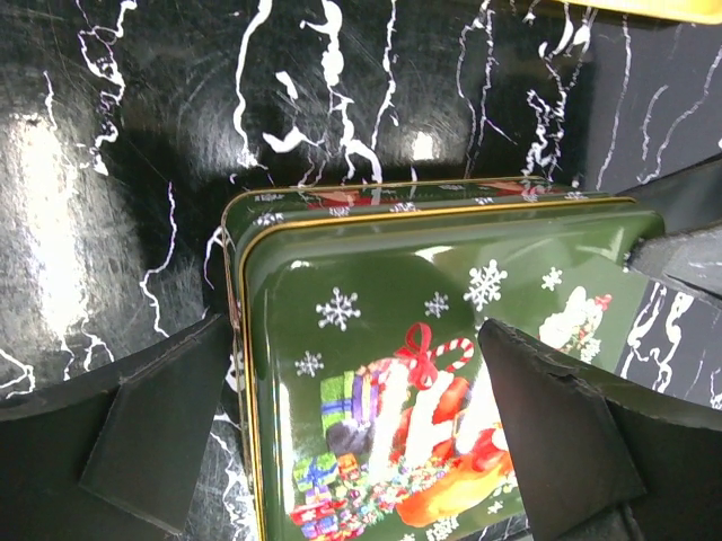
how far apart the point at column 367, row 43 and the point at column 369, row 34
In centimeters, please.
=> About 0.3 cm.
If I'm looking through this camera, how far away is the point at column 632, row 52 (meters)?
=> About 0.224 m.
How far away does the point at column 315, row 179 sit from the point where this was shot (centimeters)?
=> About 18.4 cm.
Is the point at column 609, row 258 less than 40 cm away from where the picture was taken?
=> Yep.
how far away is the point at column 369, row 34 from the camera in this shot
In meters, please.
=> About 0.171 m.
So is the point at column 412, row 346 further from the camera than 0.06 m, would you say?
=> Yep.
